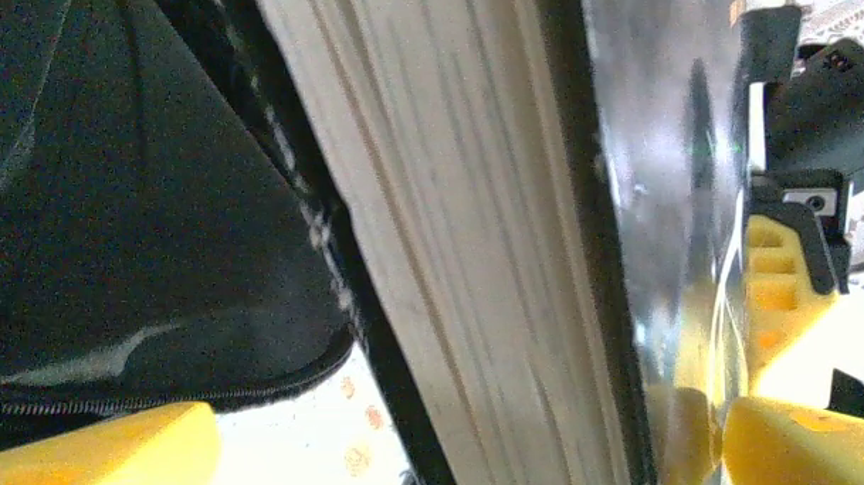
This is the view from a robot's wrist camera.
Can you tell me the distance from the gripper's fingers to the black fabric at (162, 271)?
approximately 17.7 cm
